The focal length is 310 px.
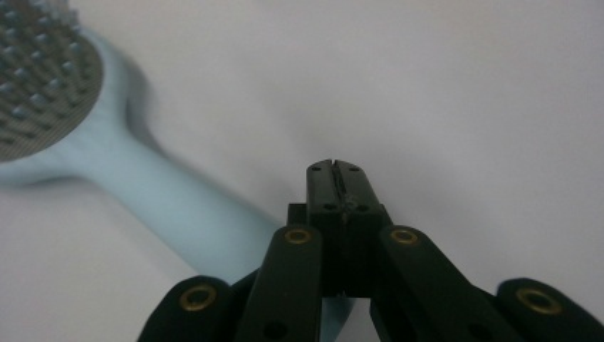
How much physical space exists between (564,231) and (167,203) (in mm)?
156

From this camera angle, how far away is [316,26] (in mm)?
164

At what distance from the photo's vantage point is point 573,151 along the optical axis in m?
0.146

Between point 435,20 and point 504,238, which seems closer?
point 504,238

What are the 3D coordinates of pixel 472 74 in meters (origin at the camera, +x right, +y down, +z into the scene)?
(0.089, -0.050, 0.160)

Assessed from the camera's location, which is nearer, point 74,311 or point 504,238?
point 74,311

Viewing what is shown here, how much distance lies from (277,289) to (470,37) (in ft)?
0.590

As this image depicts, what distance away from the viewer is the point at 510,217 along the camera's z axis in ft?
0.425

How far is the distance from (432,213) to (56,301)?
140 millimetres

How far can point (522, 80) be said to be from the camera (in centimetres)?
16.2

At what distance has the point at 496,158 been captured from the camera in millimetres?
141

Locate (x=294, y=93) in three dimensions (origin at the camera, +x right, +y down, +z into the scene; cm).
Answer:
(-0.3, -3.6, 14.5)

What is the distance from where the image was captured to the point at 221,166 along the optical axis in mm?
127

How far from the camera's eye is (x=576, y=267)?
0.124m

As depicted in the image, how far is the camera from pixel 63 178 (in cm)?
12.0

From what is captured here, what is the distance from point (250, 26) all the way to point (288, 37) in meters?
0.021

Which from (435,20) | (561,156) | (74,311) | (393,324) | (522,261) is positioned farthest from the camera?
(435,20)

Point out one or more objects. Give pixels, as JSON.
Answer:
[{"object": "hairbrush handle", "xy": [178, 214]}]
